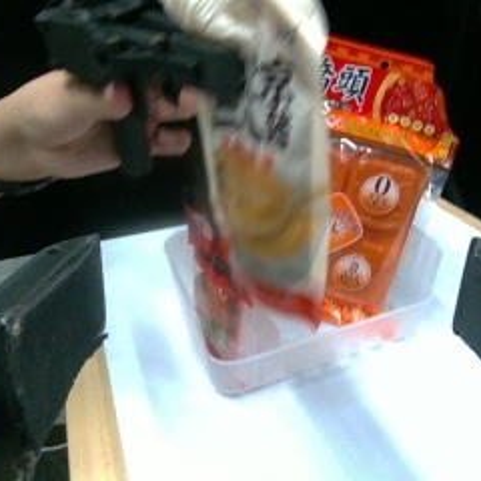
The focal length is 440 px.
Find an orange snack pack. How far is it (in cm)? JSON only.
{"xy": [393, 141], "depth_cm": 40.7}
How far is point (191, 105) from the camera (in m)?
0.266
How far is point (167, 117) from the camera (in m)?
0.272
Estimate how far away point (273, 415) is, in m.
0.356
